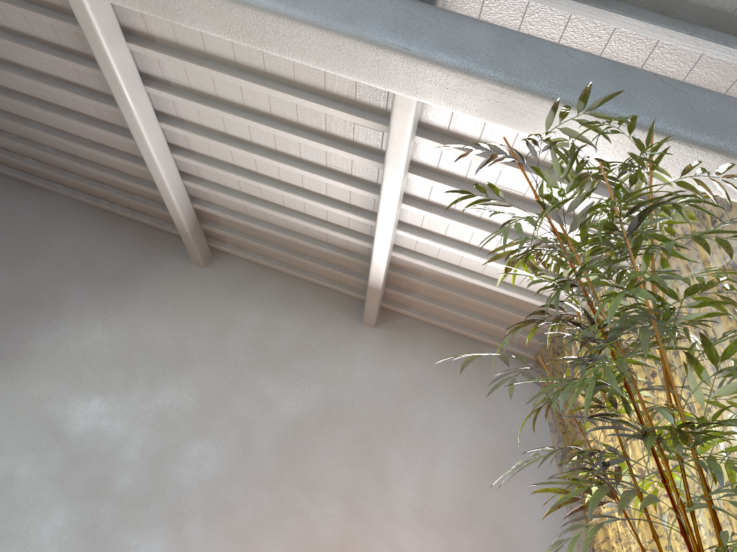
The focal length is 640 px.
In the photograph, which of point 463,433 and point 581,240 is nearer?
point 581,240

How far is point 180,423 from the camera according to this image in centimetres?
643

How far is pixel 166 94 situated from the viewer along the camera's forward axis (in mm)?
4597

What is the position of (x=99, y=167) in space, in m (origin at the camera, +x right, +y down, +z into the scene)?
(-2.63, -1.06, 6.25)

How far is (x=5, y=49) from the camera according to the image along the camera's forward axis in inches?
195

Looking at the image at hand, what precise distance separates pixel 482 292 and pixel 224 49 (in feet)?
10.2

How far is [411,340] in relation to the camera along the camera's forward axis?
691 centimetres

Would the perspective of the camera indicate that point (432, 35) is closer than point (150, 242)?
Yes

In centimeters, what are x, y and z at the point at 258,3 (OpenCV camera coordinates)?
(-48, -118, 276)

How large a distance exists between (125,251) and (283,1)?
506 centimetres

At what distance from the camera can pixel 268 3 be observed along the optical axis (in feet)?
9.05

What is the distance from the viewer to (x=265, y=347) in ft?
22.3

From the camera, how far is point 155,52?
165 inches

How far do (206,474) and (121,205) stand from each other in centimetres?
306

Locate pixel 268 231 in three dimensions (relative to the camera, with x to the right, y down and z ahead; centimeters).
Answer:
(-96, -43, 611)

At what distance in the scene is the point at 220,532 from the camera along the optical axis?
6.05m

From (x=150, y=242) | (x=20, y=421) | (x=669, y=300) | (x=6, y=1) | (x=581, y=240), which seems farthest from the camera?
(x=669, y=300)

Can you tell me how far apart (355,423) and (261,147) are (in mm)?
3049

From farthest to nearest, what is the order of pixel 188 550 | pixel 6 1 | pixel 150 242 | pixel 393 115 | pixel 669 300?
pixel 669 300, pixel 150 242, pixel 188 550, pixel 6 1, pixel 393 115

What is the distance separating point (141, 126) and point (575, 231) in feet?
10.6

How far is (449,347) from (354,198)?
2.46 metres

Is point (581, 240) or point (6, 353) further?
point (6, 353)

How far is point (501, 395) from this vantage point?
6.72m
